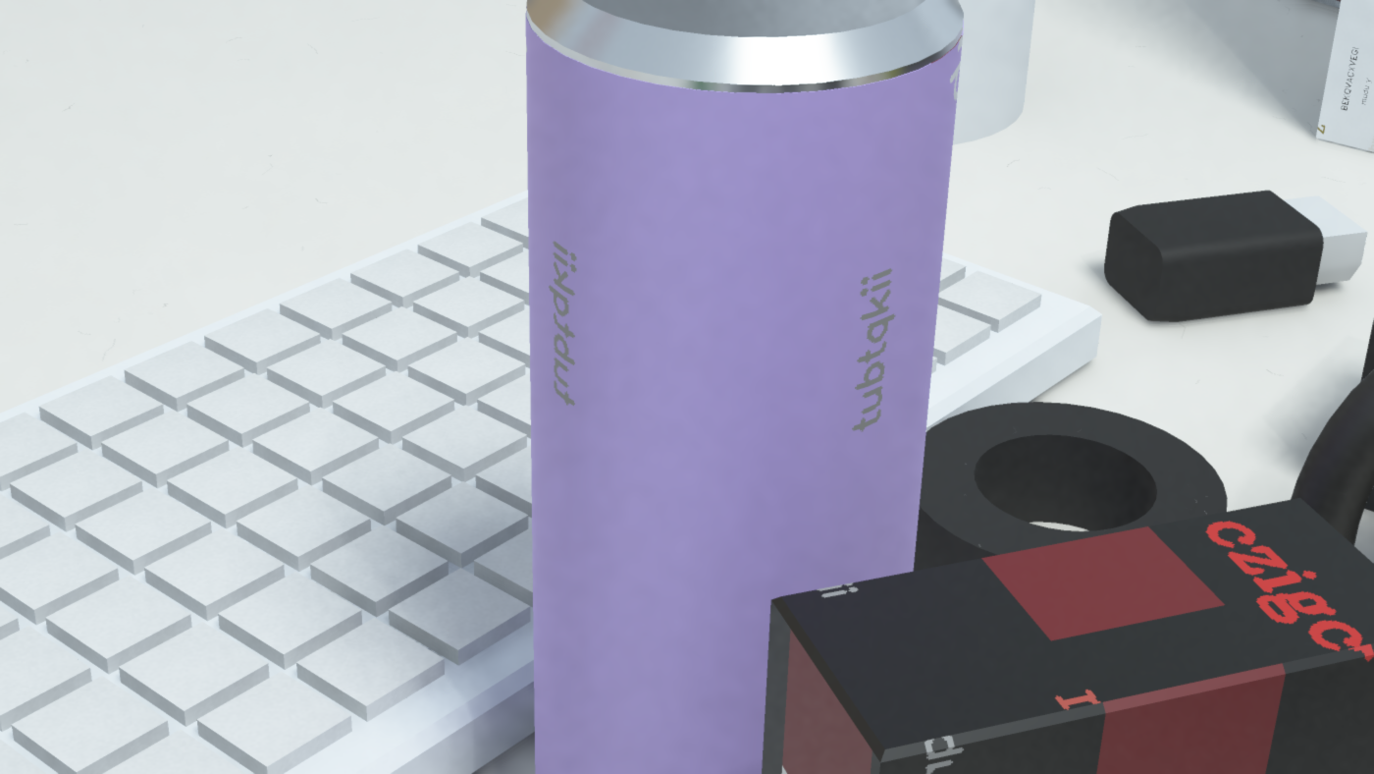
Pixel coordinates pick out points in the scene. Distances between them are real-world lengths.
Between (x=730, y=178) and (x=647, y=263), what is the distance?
15 mm

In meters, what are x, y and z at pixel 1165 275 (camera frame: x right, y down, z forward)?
(0.104, -0.024, 0.462)

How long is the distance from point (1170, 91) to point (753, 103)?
38.1 centimetres

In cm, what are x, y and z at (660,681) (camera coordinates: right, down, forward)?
(-0.3, 3.8, 27.8)

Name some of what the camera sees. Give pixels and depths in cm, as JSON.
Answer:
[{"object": "plug", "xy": [1229, 254], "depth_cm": 46.4}]

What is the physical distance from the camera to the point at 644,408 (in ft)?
0.849

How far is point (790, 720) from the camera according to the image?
8.99 inches

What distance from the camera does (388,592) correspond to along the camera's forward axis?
0.345m

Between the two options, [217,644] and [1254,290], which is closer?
[217,644]

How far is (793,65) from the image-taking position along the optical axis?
237 mm

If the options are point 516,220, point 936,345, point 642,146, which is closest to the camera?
point 642,146

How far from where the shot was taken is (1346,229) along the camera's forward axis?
18.78 inches

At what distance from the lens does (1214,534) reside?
24.0 centimetres

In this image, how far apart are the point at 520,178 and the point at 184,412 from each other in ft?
0.500

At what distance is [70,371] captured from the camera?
0.440 metres

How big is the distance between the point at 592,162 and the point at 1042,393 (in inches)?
8.43

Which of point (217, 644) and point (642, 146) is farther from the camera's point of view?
point (217, 644)

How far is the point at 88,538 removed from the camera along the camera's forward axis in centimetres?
35.9
